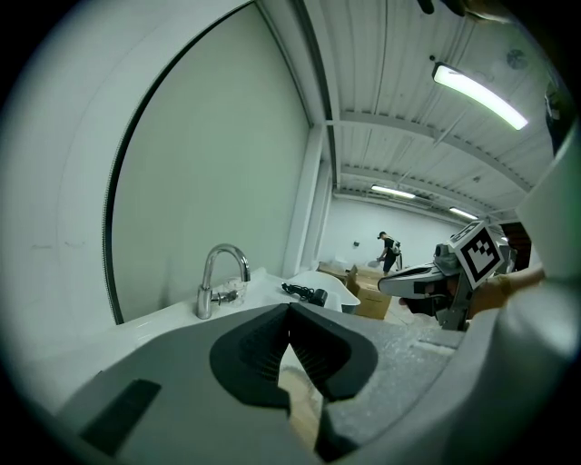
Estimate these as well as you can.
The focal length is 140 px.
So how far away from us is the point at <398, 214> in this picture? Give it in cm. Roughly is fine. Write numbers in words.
Three hundred sixty-two centimetres.
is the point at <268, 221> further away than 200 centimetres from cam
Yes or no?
No.
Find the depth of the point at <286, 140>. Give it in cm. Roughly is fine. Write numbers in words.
One hundred seven centimetres.
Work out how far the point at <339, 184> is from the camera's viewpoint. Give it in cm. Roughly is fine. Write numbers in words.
Three hundred ninety-four centimetres.
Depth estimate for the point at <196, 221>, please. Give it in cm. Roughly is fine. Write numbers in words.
Forty-nine centimetres.
